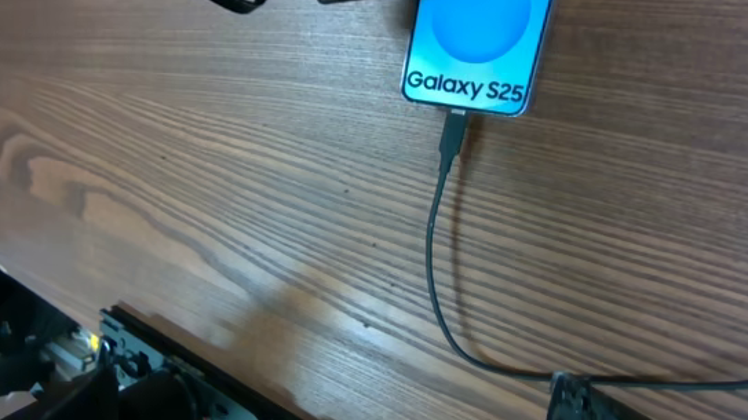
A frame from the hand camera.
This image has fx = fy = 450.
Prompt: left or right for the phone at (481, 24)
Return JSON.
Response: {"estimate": "right"}

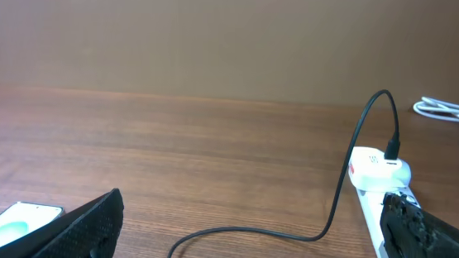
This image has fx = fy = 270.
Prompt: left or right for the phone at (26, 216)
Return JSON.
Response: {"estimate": "left"}

